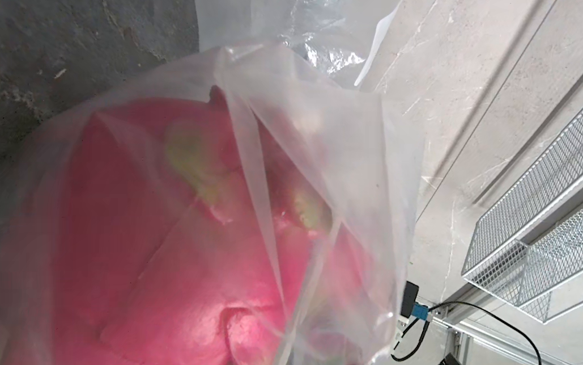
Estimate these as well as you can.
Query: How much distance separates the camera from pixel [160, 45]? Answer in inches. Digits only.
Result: 7.9
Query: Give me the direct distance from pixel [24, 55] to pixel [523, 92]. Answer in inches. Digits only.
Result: 17.3
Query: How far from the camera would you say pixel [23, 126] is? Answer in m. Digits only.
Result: 0.150
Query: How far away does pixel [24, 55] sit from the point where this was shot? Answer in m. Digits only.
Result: 0.141
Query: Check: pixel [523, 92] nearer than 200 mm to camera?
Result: No.
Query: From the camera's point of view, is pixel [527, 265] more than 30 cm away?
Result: Yes.
